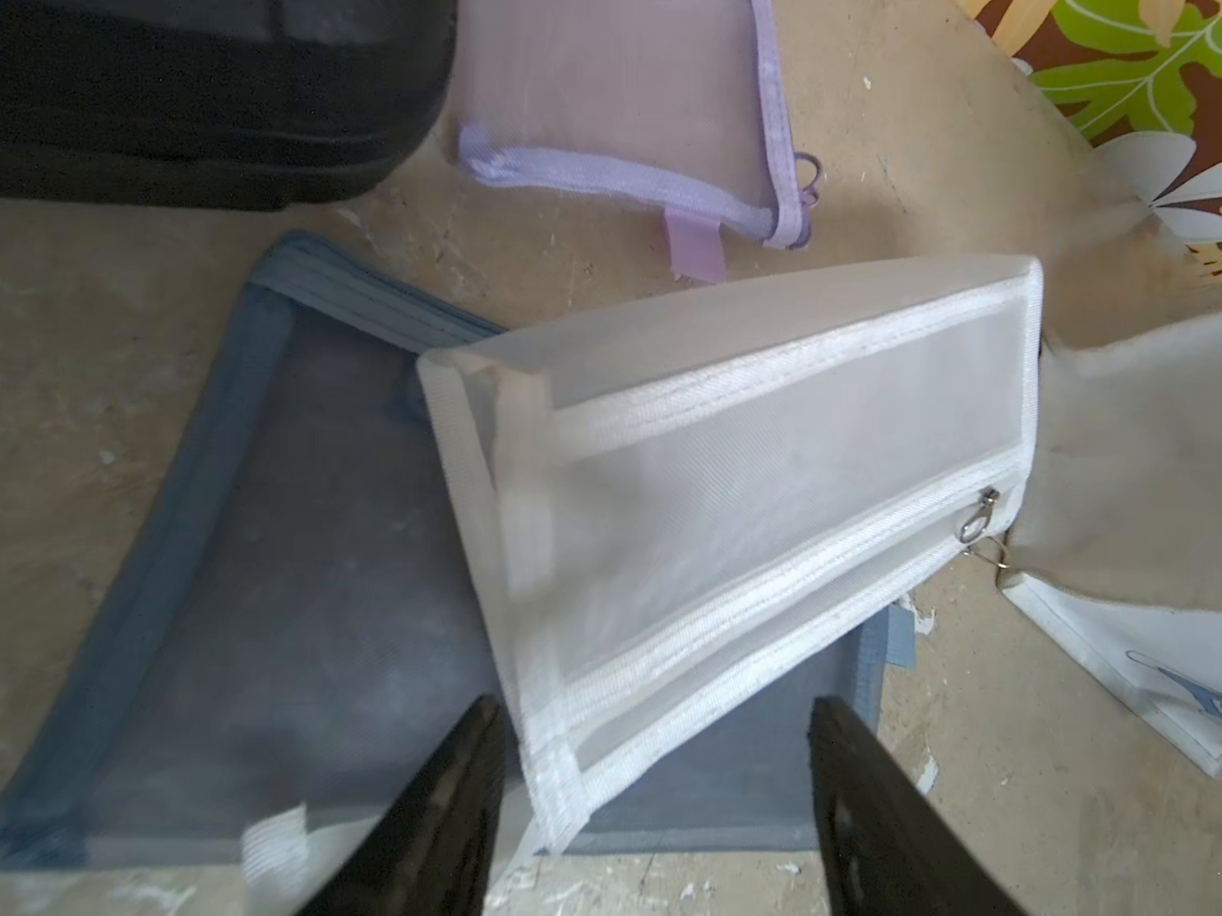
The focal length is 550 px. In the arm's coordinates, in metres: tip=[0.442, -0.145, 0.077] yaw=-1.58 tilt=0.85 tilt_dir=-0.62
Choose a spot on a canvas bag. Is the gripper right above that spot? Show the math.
Canvas bag: pixel (726, 458)
Where the gripper would land: (591, 692)
Offset right in the picture: about 0.026 m
Offset up in the picture: about 0.046 m
Picture right, in the arm's axes = (cos(yaw), sin(yaw)) = (cos(-1.58), sin(-1.58)) = (-0.009, -1.000)
Picture up, in the arm's axes = (-sin(yaw), cos(yaw)) = (1.000, -0.009)
Move = offset right * picture right + offset up * picture up = 0.026 * (-0.009, -1.000) + 0.046 * (1.000, -0.009) = (0.046, -0.026) m
Goal = tip + move = (0.442, -0.145) + (0.046, -0.026) = (0.488, -0.171) m
Distance to move = sqrt(0.046^2 + (-0.026)^2) = 0.053 m
Lined up (within 0.02 m)? 0.053 >= 0.02, so no
